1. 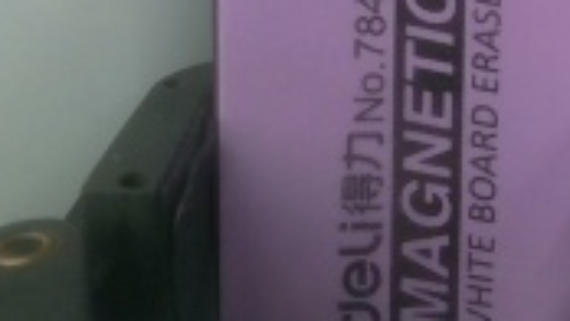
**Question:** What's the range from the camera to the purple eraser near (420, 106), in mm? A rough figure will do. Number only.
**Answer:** 84

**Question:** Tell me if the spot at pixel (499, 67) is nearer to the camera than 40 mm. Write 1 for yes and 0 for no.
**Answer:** 0

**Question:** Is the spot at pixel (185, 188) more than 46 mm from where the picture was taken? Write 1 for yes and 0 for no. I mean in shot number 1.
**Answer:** 1

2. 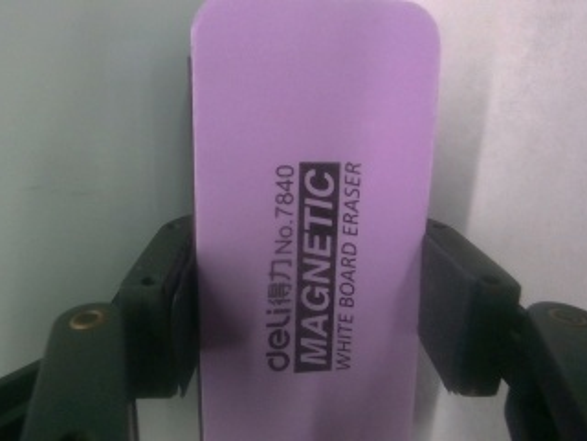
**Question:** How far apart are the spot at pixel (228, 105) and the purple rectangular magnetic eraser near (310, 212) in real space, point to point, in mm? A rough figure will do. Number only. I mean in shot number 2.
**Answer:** 25

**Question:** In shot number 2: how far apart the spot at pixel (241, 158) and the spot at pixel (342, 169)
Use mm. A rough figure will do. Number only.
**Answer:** 20

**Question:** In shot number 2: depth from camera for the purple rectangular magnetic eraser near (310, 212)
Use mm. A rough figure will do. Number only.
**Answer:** 77

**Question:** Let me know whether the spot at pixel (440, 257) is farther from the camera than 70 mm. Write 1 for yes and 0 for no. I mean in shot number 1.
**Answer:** 1

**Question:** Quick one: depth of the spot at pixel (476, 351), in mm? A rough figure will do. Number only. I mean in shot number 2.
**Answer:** 71

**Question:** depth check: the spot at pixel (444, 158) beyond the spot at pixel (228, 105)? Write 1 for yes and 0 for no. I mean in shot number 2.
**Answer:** 1

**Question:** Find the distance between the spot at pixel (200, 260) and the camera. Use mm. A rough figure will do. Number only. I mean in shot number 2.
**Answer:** 76

